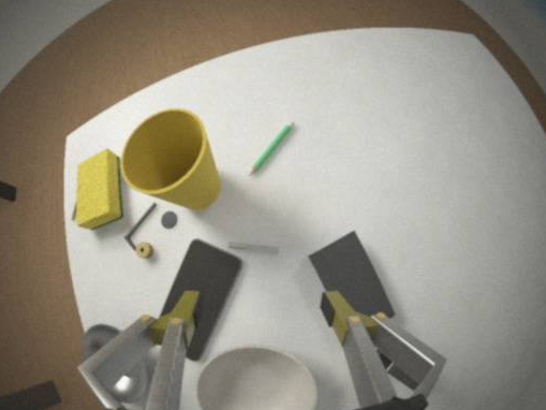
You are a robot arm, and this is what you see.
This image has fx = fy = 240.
Operator: Looking at this photo, what's the depth of the surface at x=237, y=400 in inches? Answer in JSON.
Robot: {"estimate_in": 8.7}
Operator: distance from camera to the coin near x=168, y=219 in inches? Answer in JSON.
Robot: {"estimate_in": 11.4}
Operator: distance from camera to the block near x=352, y=276 in inches? Answer in JSON.
Robot: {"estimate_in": 9.3}
